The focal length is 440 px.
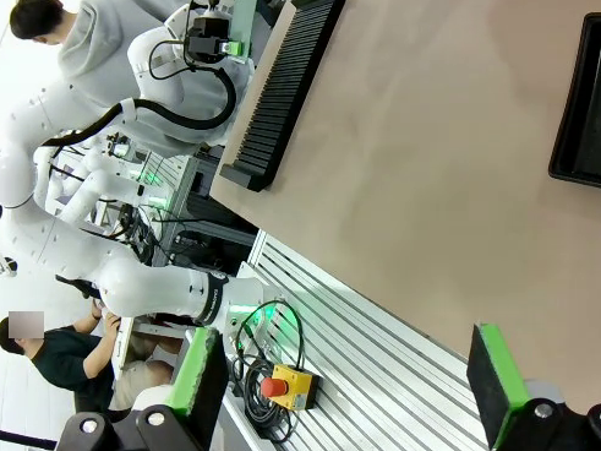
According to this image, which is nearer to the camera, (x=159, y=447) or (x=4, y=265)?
(x=159, y=447)

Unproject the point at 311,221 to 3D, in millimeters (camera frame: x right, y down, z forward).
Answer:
(18, -7, 731)

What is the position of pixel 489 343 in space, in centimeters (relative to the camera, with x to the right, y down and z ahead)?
(5.3, 3.4, 11.4)

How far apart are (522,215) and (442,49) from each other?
0.950 feet

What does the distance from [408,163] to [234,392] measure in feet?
2.46

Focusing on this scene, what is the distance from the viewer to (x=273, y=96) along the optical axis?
0.94 m

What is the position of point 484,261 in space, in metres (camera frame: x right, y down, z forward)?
(0.195, 0.040, 0.441)

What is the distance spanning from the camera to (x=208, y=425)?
0.12 meters

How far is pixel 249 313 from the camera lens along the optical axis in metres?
1.02

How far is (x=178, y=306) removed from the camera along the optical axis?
958 mm

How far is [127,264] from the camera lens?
891 mm

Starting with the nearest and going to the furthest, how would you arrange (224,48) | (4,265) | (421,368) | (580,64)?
(580,64)
(421,368)
(224,48)
(4,265)

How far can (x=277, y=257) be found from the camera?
3.568ft

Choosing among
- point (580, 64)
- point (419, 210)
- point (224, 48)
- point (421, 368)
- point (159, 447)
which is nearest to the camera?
point (159, 447)

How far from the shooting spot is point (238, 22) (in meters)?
0.78

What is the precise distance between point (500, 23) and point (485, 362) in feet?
1.73

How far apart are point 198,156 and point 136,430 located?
197.5 centimetres

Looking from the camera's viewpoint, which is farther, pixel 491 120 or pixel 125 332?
pixel 125 332

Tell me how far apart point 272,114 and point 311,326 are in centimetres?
45.5

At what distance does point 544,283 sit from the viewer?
37.5cm

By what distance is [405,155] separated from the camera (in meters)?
0.58

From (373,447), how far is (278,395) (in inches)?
8.19

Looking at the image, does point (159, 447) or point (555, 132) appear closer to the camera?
point (159, 447)
